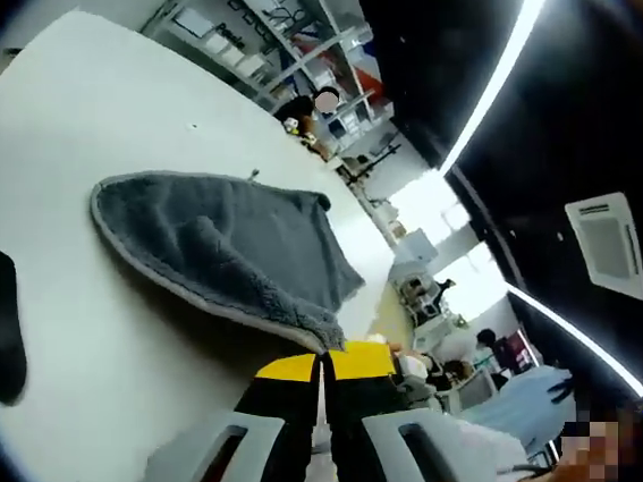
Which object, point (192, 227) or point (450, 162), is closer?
point (192, 227)

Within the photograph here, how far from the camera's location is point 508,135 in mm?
2281

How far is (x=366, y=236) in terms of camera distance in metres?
1.403

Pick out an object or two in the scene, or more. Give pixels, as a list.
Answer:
- grey towel [226,247]
- white table [78,123]

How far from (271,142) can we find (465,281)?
20.481 feet

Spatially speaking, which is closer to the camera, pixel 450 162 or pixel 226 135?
pixel 226 135

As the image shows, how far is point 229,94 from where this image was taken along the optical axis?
82.7 centimetres

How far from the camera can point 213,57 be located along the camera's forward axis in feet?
5.230

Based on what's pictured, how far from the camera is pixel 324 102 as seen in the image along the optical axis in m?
2.169

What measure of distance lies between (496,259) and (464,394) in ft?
17.412

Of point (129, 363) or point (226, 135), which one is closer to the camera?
point (129, 363)

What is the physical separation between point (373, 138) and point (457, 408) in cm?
601.0

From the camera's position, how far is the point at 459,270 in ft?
18.076

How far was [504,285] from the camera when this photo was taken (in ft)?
16.740

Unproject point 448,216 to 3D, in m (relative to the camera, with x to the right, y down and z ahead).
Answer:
(3.281, -0.660, 5.581)

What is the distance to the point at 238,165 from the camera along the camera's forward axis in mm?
512

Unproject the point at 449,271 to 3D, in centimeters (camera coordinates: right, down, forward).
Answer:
(333.4, 77.8, 558.8)

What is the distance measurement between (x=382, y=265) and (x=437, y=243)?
5.162 metres
